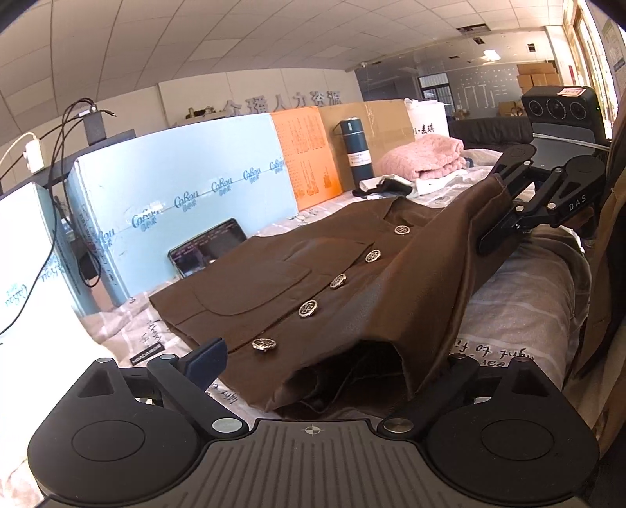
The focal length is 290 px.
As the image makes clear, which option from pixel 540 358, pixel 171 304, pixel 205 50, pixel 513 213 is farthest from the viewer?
pixel 205 50

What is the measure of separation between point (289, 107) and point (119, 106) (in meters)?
2.984

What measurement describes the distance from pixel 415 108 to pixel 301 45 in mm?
3867

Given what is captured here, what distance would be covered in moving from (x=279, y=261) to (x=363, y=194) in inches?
17.18

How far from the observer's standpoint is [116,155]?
35.6cm

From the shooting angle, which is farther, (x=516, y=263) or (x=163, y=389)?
(x=516, y=263)

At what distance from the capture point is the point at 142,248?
40.8 centimetres

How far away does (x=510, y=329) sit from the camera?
0.172 m

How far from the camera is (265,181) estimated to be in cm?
62.6

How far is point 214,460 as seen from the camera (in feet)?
0.155

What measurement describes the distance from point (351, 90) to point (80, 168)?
674.5 cm

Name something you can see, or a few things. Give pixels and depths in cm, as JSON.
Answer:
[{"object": "bed", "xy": [520, 305], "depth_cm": 18.7}, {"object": "brown jacket", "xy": [313, 289], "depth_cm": 31.4}]

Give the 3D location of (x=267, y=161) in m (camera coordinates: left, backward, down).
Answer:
(0.106, -0.628, -0.243)

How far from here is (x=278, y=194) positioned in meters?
0.660

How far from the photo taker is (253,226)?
0.602 meters

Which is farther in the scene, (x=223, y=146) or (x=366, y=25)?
(x=366, y=25)

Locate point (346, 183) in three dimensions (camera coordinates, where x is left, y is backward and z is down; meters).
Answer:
(-0.098, -0.860, -0.260)

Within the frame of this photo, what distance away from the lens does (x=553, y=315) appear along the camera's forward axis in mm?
168
